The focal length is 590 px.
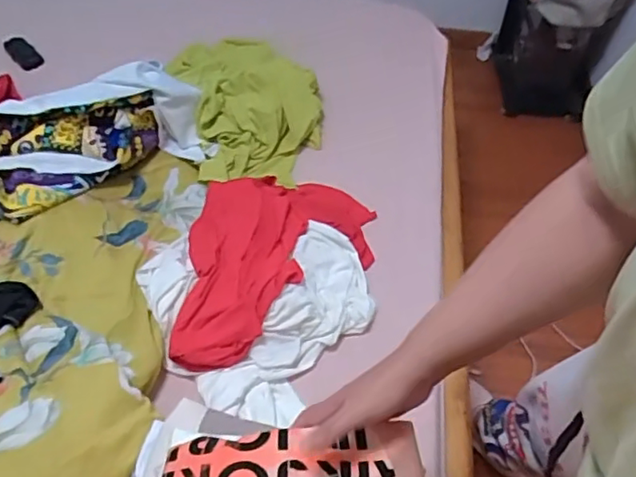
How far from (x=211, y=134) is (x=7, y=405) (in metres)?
0.584

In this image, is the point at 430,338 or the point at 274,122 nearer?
the point at 430,338

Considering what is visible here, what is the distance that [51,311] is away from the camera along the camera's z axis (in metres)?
0.868

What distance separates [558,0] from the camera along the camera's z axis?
1740 millimetres

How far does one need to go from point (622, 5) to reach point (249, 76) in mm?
1305

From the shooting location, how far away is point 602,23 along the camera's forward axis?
1.767m

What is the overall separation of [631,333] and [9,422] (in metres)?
0.728

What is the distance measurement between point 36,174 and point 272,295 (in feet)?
1.473

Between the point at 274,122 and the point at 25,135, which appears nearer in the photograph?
the point at 25,135

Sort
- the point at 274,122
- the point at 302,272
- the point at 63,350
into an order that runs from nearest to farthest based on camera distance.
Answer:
the point at 63,350
the point at 302,272
the point at 274,122

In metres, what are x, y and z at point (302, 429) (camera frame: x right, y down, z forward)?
(-0.016, 0.188, 0.583)

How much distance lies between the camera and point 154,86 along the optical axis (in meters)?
1.066

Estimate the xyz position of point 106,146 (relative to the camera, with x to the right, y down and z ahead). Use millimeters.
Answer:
(-366, -161, 1039)

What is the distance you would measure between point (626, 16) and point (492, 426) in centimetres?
136.9

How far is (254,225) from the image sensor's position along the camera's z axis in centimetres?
94.9

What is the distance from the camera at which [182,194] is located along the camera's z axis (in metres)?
1.068

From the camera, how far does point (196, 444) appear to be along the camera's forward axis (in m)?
0.588

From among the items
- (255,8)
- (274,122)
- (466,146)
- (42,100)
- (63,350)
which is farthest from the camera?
(466,146)

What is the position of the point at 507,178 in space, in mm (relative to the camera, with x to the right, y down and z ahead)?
(601, -191, 1841)

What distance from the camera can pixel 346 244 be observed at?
0.983m

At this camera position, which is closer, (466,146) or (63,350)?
(63,350)

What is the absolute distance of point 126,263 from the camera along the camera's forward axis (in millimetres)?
950

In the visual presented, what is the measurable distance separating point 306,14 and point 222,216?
2.494 feet
